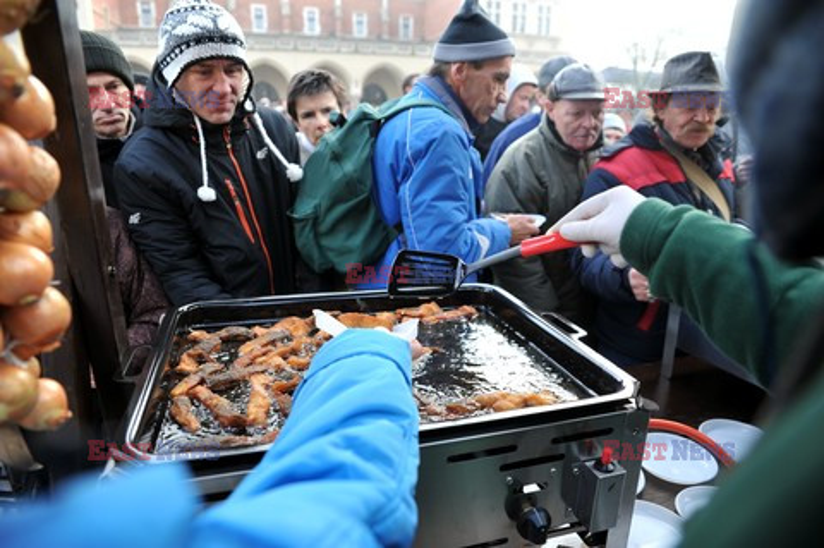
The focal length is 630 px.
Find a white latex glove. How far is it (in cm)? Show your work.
Pixel: (599, 222)
Edge pixels: (574, 241), (639, 194)
Span in the image = √((639 - 574)² + (241 - 194)²) = 80 px
Real span ≈ 11.3 cm
Depth = focal length × real span / span in the image = 630 × 11.3 / 80 = 89.0 cm
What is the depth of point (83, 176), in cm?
70.8
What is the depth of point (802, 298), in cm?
58.7
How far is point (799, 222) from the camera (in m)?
0.351
